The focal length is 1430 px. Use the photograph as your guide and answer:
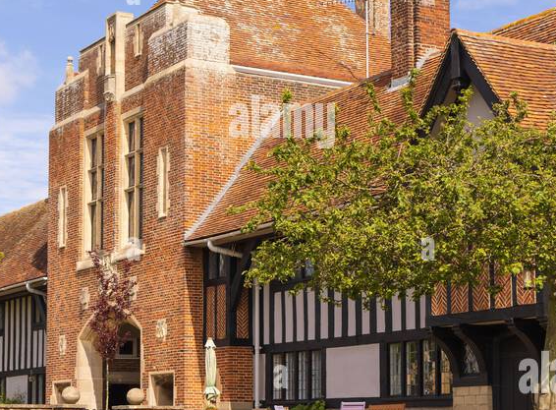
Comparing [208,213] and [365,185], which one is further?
[208,213]

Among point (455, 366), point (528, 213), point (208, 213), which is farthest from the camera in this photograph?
point (208, 213)

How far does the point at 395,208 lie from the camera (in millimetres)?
18425

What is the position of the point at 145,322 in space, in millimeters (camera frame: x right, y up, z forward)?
(-3105, -2744, 33777)

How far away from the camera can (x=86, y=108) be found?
123ft

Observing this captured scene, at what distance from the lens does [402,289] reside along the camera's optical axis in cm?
1886

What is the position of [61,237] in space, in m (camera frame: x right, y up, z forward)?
(-5.75, -0.86, 38.08)

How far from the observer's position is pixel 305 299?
1183 inches

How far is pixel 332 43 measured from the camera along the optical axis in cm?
3625

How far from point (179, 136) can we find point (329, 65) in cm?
461

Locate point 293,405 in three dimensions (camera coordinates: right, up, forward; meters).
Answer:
(0.32, -4.21, 30.27)

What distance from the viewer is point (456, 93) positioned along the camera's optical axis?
80.0 feet

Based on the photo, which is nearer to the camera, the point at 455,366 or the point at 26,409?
the point at 455,366

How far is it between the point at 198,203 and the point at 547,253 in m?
16.2

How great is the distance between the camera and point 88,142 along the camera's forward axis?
37.5 meters

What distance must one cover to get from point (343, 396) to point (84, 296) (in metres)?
10.1

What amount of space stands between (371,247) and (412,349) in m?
9.35

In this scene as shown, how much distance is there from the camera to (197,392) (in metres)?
32.2

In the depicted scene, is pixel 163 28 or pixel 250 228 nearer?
pixel 250 228

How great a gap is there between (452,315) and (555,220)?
306 inches

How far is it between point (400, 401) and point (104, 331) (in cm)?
1013

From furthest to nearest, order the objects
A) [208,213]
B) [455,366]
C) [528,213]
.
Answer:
[208,213] > [455,366] > [528,213]

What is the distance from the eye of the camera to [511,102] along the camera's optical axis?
68.9ft
